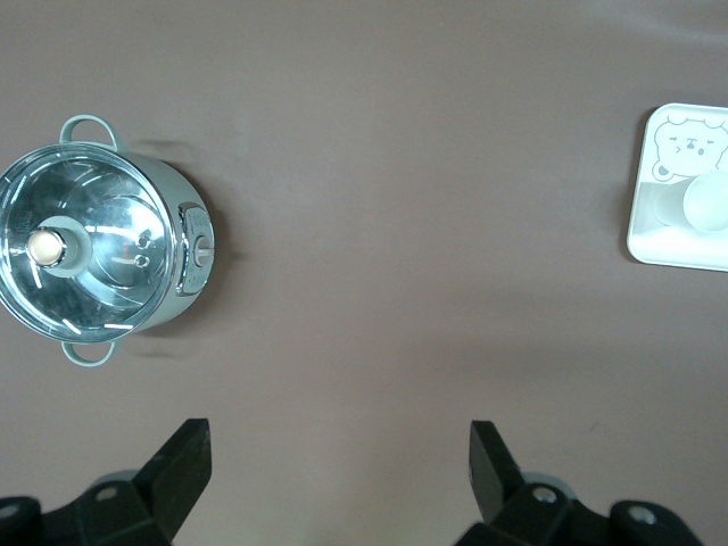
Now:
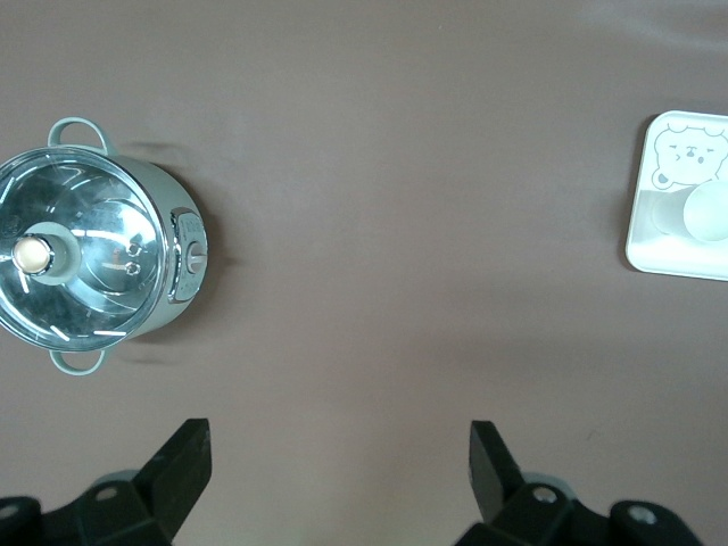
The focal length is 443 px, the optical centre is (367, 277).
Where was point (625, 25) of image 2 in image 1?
[624, 19]
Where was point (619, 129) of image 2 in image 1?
[619, 122]
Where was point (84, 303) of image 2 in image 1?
[94, 297]
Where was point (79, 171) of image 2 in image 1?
[90, 167]
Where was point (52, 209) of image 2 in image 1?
[64, 205]
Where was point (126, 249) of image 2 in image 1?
[136, 243]
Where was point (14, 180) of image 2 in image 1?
[27, 176]
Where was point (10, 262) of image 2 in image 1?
[24, 255]
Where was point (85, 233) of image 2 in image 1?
[95, 229]
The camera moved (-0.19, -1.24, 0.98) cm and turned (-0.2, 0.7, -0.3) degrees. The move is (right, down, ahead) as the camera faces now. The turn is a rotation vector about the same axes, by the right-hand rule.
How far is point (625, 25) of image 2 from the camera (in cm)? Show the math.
Same point in image 1: (624, 19)
Lens distortion: small
Corrected for the turn = (624, 19) rotated by (0.2, -0.7, 0.3) degrees = (619, 20)
Parallax in x = 619 - 625 = -6 px, too small to triangulate
Depth ~ 59.2 cm
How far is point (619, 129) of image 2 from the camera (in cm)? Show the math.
Same point in image 1: (619, 122)
Lens distortion: small
Corrected for the turn = (619, 122) rotated by (0.2, -0.7, 0.3) degrees = (613, 123)
Parallax in x = 613 - 619 = -6 px, too small to triangulate
Depth ~ 60.7 cm
